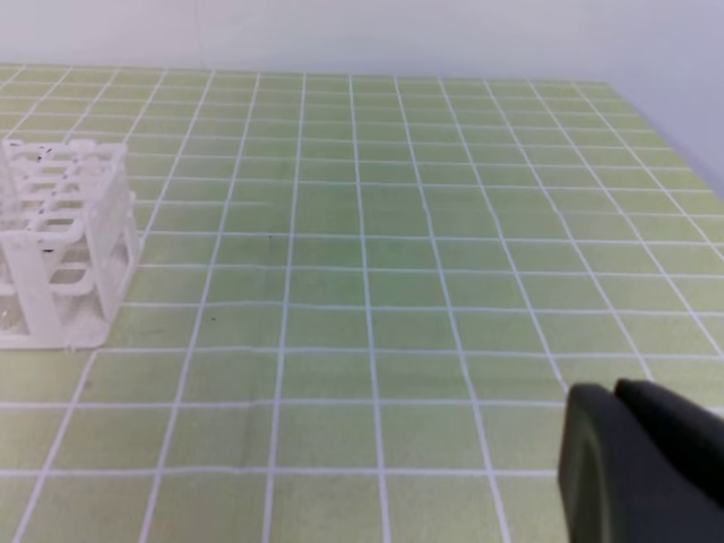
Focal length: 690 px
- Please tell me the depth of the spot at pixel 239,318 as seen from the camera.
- The depth is 380 millimeters.
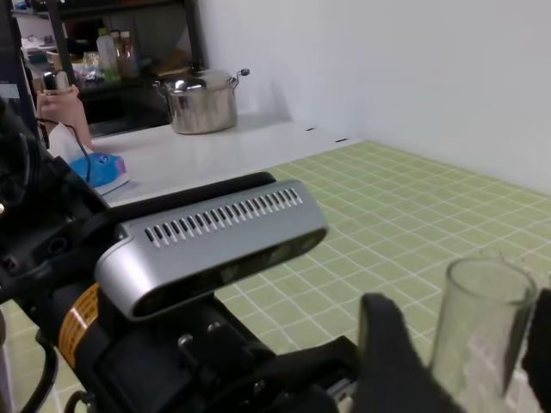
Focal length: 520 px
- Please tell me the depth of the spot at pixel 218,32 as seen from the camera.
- The depth is 1780 millimeters.
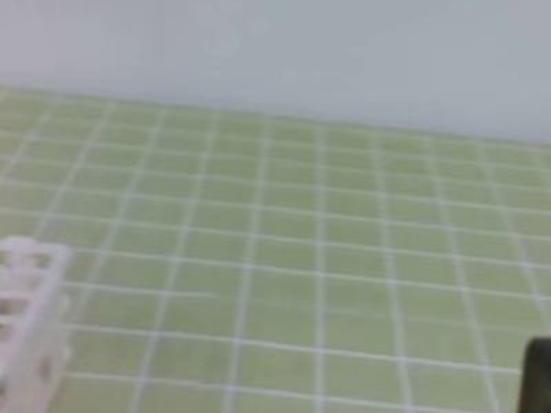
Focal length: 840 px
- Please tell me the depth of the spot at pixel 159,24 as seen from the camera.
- The depth is 746 millimeters.
